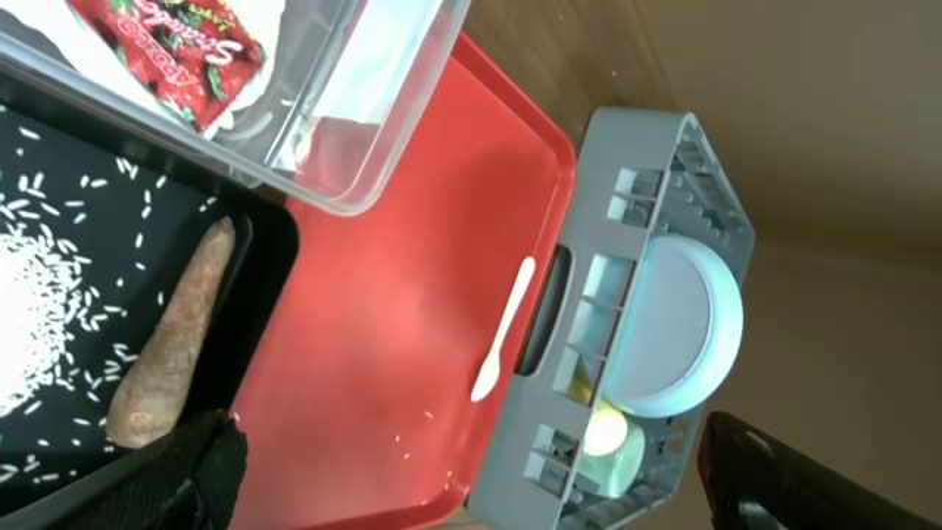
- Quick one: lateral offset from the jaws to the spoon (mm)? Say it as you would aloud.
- right by eighteen millimetres
